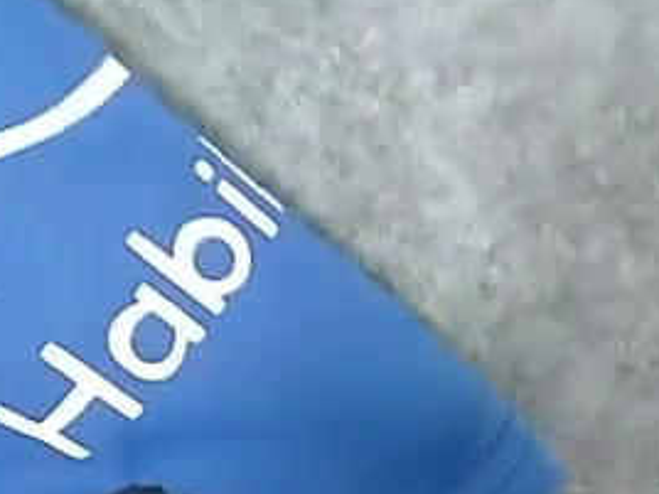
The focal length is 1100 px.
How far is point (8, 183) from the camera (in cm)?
18.6
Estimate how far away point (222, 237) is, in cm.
19.6
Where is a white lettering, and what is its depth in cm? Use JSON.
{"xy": [136, 330], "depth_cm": 19.6}
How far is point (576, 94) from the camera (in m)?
0.207
